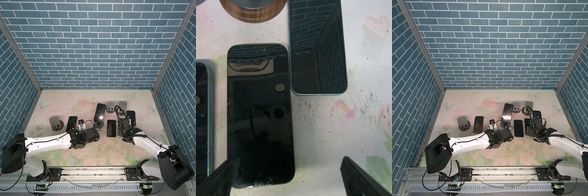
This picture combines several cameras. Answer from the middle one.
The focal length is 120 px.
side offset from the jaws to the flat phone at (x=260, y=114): Left: 2.7 cm.
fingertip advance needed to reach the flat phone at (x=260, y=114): 4.8 cm.
